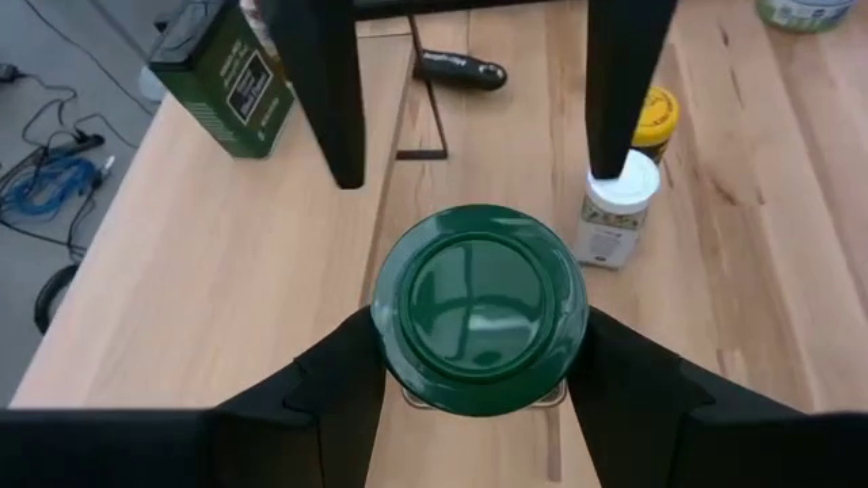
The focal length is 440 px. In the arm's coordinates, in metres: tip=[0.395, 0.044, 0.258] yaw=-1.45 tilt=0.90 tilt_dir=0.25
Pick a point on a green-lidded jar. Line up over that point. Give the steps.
Green-lidded jar: pixel (478, 305)
Going straight down, the gripper lands at: (478, 325)
Gap right in the image: about 0.002 m
Gap up in the image: about -0.005 m, after correcting for the viewing angle (in raw pixels, the point is above the landing spot)
Image right, in the arm's axes = (cos(yaw), sin(yaw)) = (cos(-1.45), sin(-1.45)) = (0.121, -0.993)
Image up, in the arm's axes = (-sin(yaw), cos(yaw)) = (0.993, 0.121)
Move = gap right * image right + gap up * image up = 0.002 * (0.121, -0.993) + (-0.005) * (0.993, 0.121) = (-0.005, -0.003) m
New position = tip + move = (0.395, 0.044) + (-0.005, -0.003) = (0.390, 0.041) m
Length of the move = sqrt((-0.005)^2 + (-0.003)^2) = 0.006 m
Lined up already (within 0.02 m)? 0.006 < 0.02, so yes
